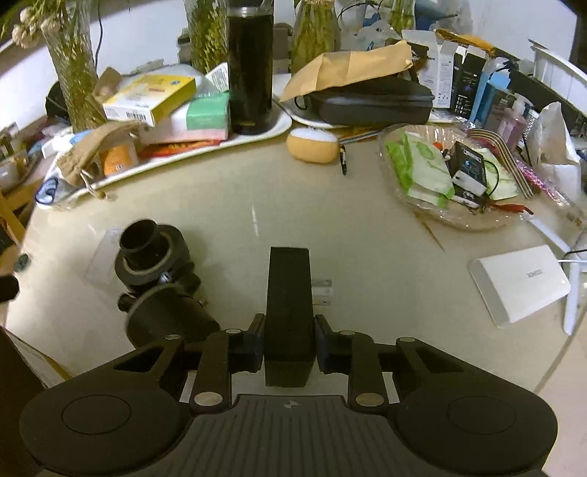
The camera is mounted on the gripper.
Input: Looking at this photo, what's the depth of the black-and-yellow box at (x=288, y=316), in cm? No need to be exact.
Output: 13 cm
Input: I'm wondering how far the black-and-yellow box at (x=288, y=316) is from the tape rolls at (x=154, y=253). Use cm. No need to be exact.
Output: 14 cm
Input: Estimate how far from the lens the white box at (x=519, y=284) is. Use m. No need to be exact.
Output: 0.21 m
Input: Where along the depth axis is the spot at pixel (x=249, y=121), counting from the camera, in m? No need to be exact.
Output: 0.37 m
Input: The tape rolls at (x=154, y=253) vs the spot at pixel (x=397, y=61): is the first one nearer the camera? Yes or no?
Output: yes
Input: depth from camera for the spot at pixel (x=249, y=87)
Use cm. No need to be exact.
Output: 33 cm
